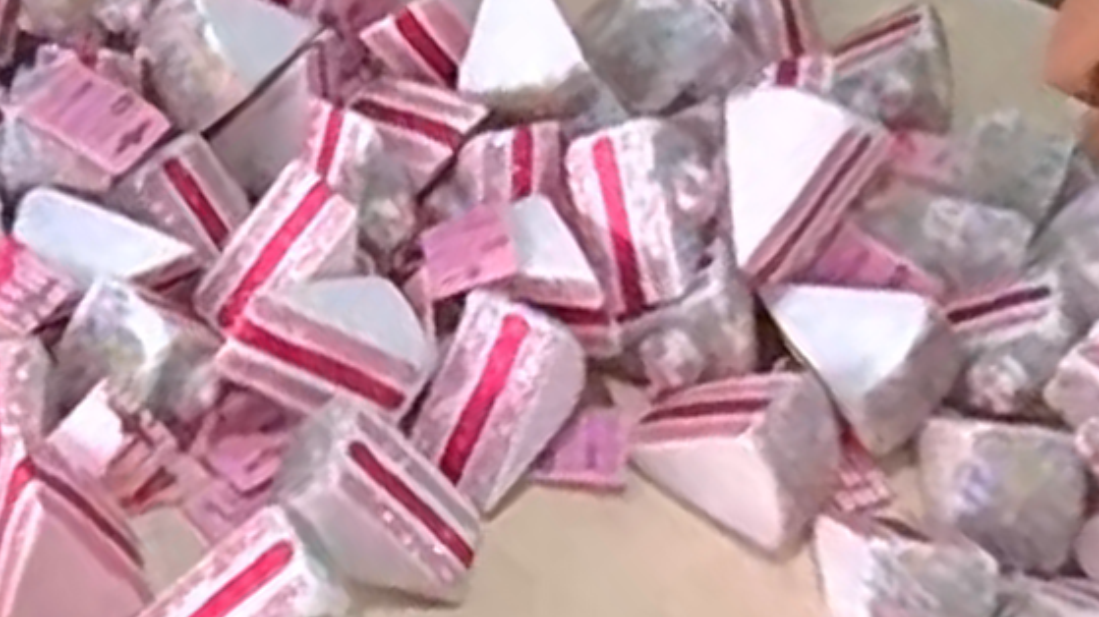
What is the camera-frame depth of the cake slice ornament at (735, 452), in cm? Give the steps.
Opposite edges: (629, 455), (841, 455)
Real span parallel to the image plane ≈ 9.5 cm
Apparent span = 841 - 629 = 212 px
Focal length ≈ 1550 px
Depth = focal length · real span / apparent span = 1550 · 9.5 / 212 = 69.5 cm
